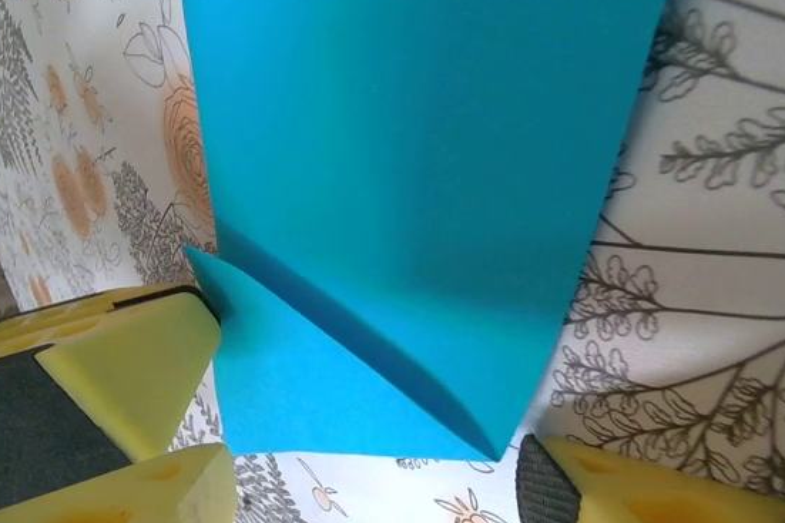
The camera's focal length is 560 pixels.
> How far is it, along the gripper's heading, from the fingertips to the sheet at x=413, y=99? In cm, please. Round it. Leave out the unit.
2
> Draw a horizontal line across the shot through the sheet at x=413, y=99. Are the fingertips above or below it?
Below.
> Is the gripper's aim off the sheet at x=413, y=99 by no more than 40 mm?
Nope.
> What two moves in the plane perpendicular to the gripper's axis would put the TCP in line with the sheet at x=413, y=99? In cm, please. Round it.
1 to the right and 6 up
